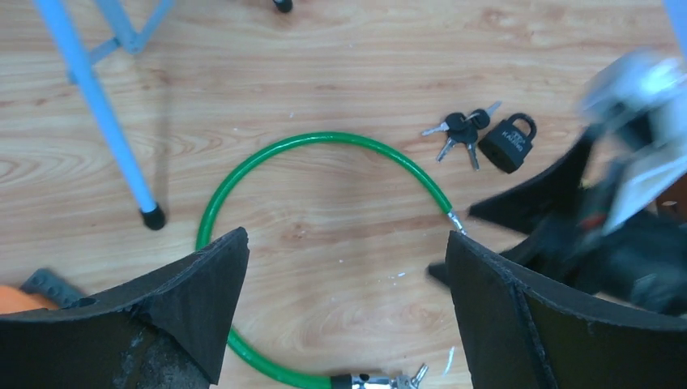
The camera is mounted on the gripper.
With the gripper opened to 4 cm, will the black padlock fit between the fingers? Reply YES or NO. NO.
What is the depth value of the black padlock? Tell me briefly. It's roughly 42.7 cm from the lens.
